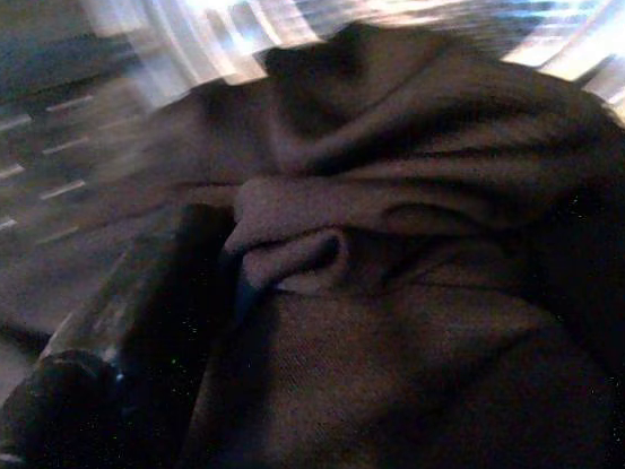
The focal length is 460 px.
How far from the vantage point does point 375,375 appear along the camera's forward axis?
7.3 cm

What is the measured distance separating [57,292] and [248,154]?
52 millimetres

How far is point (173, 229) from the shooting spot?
0.077 meters

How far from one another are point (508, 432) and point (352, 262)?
0.035 m

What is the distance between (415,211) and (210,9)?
421 millimetres

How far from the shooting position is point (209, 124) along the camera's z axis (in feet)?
0.325

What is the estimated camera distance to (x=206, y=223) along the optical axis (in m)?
0.081

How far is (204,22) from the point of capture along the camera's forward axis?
0.426 meters

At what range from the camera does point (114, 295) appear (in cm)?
6.3

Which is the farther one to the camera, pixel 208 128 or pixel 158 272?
pixel 208 128

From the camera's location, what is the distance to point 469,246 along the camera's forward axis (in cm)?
8.0

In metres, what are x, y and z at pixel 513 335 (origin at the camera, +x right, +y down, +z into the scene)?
(0.034, 0.017, 0.076)

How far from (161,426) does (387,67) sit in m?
0.065

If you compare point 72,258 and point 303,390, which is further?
point 72,258

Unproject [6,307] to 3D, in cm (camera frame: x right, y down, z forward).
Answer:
(-6.8, 1.6, 10.2)

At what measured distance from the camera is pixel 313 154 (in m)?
0.078

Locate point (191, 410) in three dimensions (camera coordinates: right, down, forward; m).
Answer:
(-0.019, 0.028, 0.072)

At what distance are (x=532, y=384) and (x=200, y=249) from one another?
0.189ft

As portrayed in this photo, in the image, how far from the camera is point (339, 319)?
0.255 feet

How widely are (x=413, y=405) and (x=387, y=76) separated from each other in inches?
2.09

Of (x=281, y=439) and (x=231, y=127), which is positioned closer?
(x=281, y=439)
